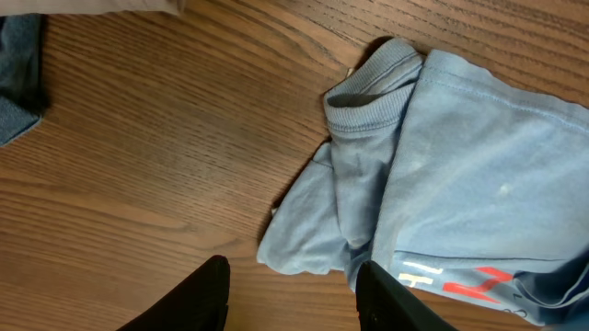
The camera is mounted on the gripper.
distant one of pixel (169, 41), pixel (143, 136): Pixel (143, 136).
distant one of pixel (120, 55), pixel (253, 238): Pixel (253, 238).
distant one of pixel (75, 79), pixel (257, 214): Pixel (257, 214).
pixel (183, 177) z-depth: 20.7 cm.
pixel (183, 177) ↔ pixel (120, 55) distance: 8.4 cm.
